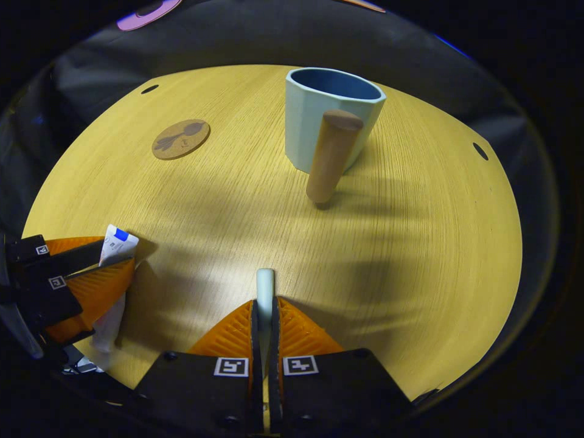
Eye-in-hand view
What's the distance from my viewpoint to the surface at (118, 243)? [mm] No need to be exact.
115
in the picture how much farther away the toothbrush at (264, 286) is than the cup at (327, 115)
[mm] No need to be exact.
52
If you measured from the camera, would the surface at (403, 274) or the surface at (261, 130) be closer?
surface at (403, 274)
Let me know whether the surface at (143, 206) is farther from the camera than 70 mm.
yes
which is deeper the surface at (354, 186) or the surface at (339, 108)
surface at (354, 186)
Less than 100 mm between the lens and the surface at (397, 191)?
no
